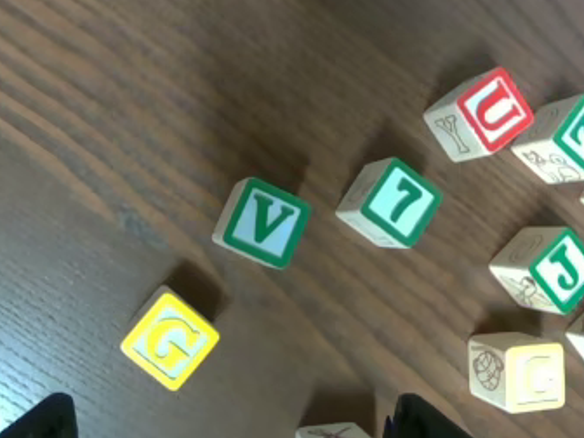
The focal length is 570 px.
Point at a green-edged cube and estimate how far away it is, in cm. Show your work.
Location: (261, 226)
Opposite edges: (247, 255), (277, 189)
Span in the image = √((277 − 247)² + (255 − 189)²) = 72 px
Physical span ≈ 3.0 cm
Depth = focal length × physical span / span in the image = 570 × 3.0 / 72 = 23.8 cm
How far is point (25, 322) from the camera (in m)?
0.248
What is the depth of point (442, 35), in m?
0.282
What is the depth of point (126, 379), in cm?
25.6
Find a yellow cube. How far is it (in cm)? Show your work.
Location: (172, 339)
Opposite edges: (140, 316), (198, 363)
Span in the image = √((198 − 140)² + (363 − 316)²) = 75 px
Physical span ≈ 3.1 cm
Depth = focal length × physical span / span in the image = 570 × 3.1 / 75 = 23.6 cm
